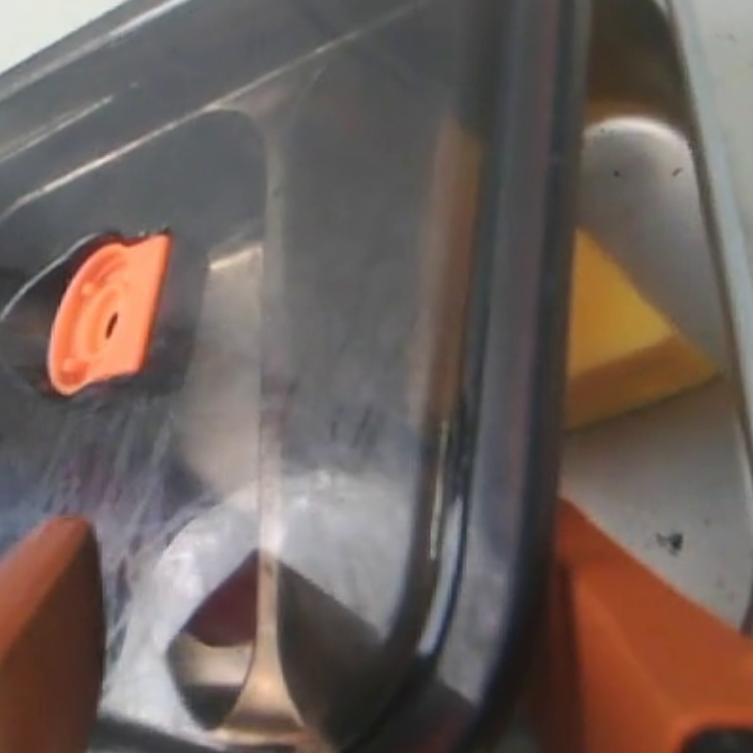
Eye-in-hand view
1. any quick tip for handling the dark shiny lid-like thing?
grip the rim gently, avoid scratching it
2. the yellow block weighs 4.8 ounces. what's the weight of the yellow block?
the yellow block weighs 4.8 ounces.
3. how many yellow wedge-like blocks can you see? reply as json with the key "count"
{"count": 1}
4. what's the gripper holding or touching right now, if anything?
its fingers are on either side of the edge of a dark, shiny lid-like object, though it's not clear if they're gripping it.
5. Is the gripper pointing at the dark translucent lid at column 268, row 253 tightly enough, meaning within 20 mm?
Nope.
